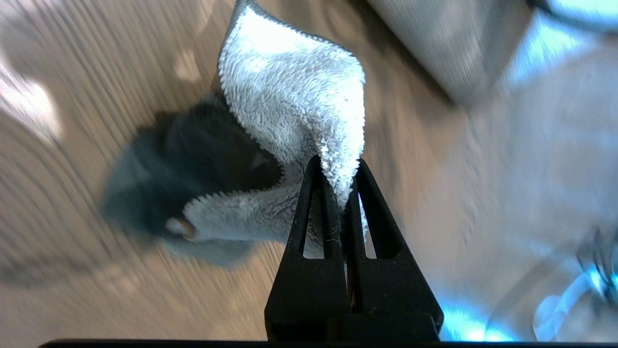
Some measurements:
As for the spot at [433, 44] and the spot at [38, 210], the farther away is the spot at [433, 44].
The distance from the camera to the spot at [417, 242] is 42.4 centimetres.
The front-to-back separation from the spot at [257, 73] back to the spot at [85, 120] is 4.2 centimetres.
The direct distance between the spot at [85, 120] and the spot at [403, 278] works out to 20.7 centimetres.
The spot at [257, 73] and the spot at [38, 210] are 16.8 centimetres apart.
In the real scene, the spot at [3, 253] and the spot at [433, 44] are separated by 33.7 centimetres, point to point.
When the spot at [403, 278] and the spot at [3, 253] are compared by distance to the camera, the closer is the spot at [403, 278].
